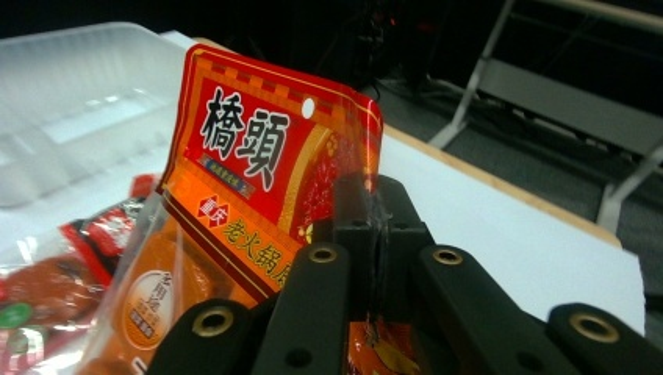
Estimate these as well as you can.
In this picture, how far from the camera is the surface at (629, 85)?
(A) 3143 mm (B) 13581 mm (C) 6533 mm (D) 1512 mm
D
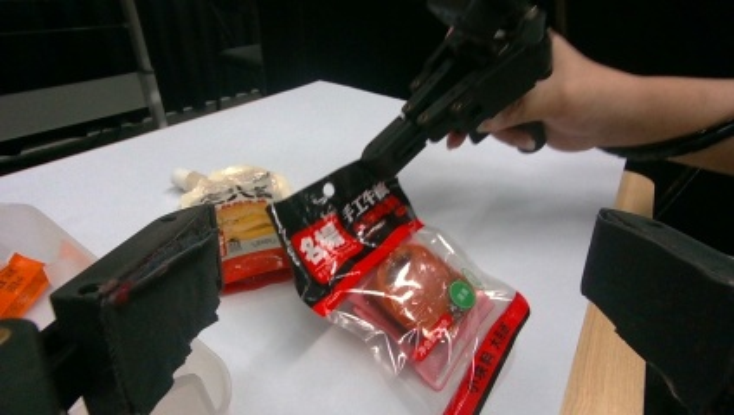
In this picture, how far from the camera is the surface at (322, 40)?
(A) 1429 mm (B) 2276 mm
A
